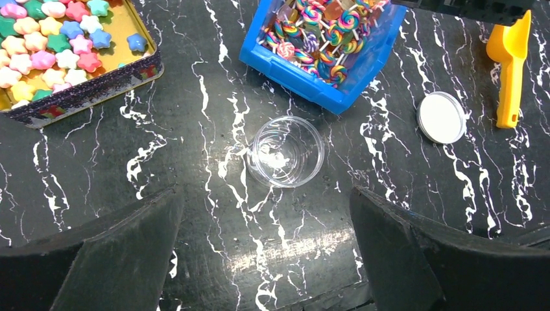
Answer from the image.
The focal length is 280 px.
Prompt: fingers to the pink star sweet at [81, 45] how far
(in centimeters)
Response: 32.1 centimetres

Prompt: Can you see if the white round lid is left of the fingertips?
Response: no

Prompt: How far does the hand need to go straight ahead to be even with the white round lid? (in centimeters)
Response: 25.5 centimetres

